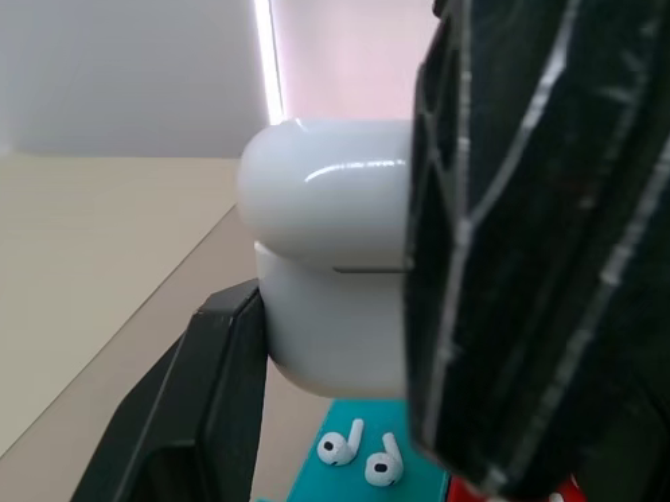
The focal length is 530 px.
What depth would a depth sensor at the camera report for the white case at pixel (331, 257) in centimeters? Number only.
7.4
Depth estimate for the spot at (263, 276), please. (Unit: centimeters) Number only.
8.8
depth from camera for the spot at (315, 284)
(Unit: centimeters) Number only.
8.2
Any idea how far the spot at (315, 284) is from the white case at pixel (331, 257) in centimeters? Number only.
0.9
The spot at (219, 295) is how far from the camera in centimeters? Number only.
9.4
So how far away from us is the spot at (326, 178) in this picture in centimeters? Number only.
7.1
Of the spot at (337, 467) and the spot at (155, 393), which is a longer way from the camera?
spot at (337, 467)
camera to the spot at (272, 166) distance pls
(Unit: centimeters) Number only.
7.5
